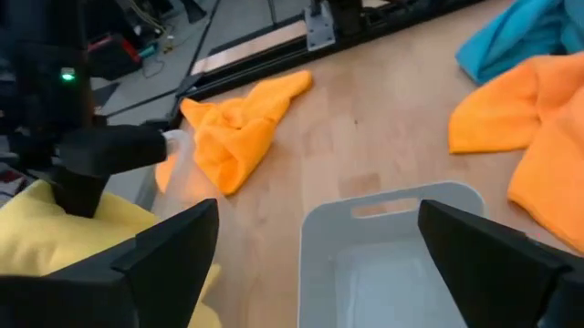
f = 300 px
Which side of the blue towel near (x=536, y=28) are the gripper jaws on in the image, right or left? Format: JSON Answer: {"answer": "left"}
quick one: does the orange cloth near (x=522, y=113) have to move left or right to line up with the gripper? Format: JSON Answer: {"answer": "left"}
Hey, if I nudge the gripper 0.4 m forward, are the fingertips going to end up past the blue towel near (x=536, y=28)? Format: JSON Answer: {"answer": true}
